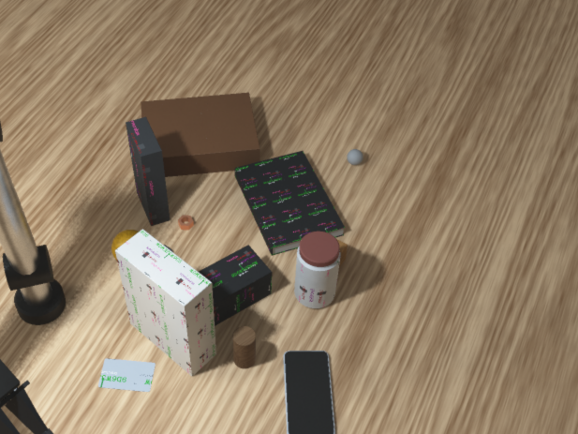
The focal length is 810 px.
Estimate how far the spot at pixel (81,394) lies from the box located at (168,301) in the physical scene. Measure in m.
The distance is about 0.25 m.
What's the straight distance from the jar located at (317,269) over to the card located at (126,375) in m?
I'd say 0.36 m.
Let me know the depth of the jar located at (317,269). Measure in m.
Around 1.33 m.
Please determine how far apart the spot at pixel (248,352) and the spot at pixel (81,380) are. Measure in m.
My estimate is 0.28 m.
From the camera, how far is the card located at (126,375) in m?
Its depth is about 1.32 m.
Distance of the box located at (168,301) from the lens in m?
Maybe 1.20 m.
Straight-line distance, the spot at pixel (116,297) to the spot at pixel (333,210) in m?
Just about 0.44 m.
